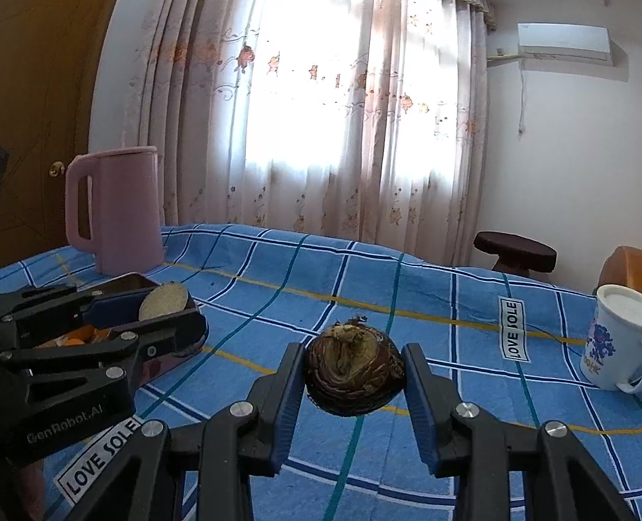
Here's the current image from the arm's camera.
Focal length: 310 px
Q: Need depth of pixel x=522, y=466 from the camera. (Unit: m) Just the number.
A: 0.05
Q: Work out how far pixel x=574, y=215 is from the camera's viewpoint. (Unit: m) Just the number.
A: 1.67
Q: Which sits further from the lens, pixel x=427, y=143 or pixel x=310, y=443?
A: pixel x=427, y=143
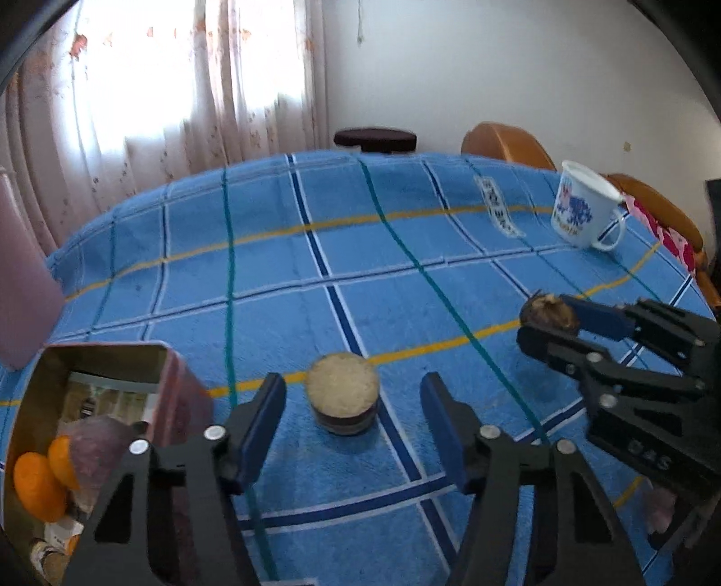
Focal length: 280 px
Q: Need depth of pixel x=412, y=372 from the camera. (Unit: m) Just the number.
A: 0.15
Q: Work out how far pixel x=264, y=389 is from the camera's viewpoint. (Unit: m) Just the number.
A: 0.10
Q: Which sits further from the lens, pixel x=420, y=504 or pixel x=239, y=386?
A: pixel x=239, y=386
